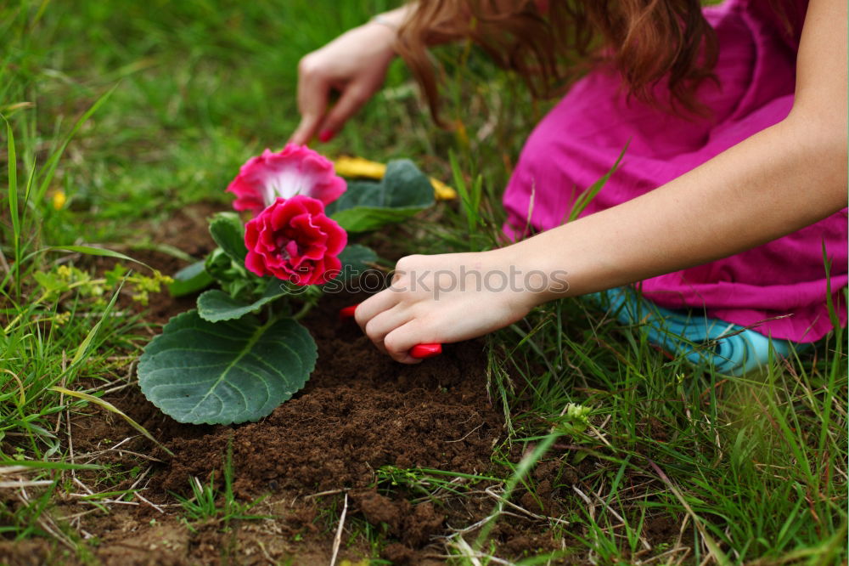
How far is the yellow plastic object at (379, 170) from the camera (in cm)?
116.8
